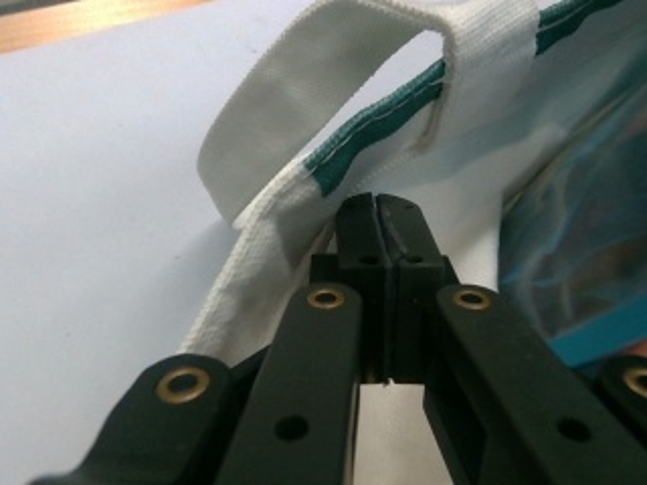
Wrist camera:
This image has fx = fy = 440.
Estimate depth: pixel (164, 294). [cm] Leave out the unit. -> 18.3
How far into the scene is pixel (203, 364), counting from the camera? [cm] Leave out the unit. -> 6.5
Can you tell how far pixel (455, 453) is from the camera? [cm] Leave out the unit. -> 7.0
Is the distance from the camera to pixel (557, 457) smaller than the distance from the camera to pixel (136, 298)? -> yes
